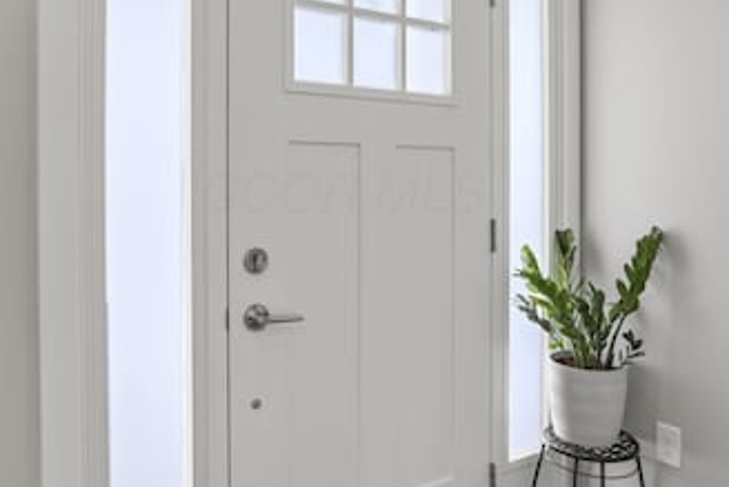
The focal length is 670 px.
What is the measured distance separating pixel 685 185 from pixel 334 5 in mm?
1197

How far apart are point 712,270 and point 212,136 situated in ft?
4.92

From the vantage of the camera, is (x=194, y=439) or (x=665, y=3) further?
(x=665, y=3)

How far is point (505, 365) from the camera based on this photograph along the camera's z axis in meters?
2.22

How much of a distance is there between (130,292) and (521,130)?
1380 millimetres

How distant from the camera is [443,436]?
2102mm

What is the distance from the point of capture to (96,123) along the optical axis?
4.64 feet

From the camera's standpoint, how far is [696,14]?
2018 mm

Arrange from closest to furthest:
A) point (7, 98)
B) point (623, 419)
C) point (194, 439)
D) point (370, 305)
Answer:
point (7, 98) < point (194, 439) < point (370, 305) < point (623, 419)

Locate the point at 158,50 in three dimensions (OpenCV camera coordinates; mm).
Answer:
(-482, -454, 1529)

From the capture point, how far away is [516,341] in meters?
2.31

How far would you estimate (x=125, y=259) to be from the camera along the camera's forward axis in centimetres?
151

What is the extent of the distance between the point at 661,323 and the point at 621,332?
137 mm

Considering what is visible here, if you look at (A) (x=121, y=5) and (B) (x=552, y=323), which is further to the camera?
(B) (x=552, y=323)

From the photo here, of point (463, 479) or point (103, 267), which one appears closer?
point (103, 267)

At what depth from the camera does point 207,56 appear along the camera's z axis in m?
1.57

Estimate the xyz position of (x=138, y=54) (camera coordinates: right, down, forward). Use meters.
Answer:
(-0.52, -0.44, 1.50)

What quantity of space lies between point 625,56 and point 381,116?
0.93 m

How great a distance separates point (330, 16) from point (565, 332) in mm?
1183

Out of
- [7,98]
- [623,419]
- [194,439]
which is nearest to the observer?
[7,98]

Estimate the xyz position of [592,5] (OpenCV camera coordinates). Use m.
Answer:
(0.79, -0.83, 2.32)

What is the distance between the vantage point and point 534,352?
7.77 ft

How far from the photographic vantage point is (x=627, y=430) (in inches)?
90.4
